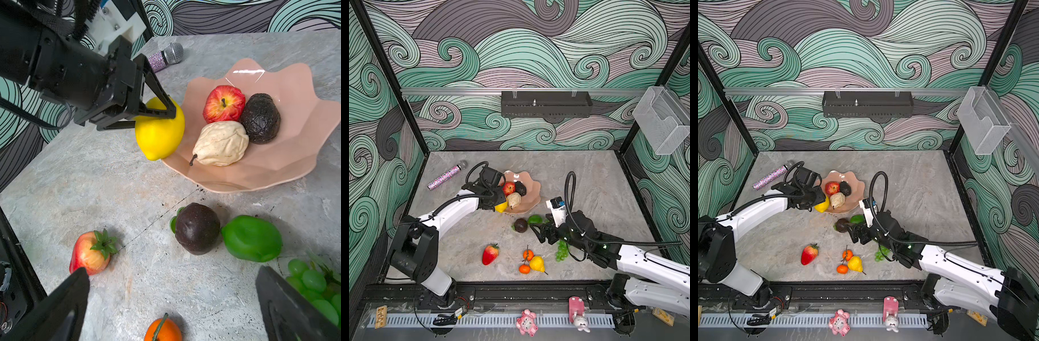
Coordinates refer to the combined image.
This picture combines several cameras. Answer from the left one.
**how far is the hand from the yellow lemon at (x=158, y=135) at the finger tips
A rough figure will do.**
roughly 184 millimetres

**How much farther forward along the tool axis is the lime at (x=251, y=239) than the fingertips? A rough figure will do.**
93 millimetres forward.

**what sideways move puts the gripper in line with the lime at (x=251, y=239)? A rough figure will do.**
About 90 millimetres to the right, I think.

